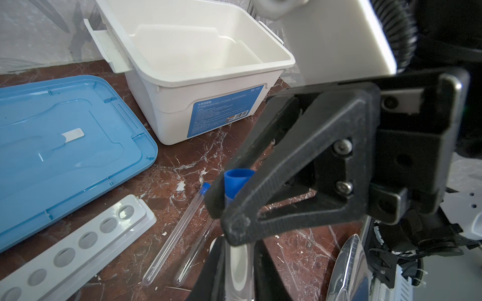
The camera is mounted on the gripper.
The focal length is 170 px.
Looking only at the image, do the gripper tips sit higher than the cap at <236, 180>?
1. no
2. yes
1
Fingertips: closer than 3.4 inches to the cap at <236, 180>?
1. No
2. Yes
2
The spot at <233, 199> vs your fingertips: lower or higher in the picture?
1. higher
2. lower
1
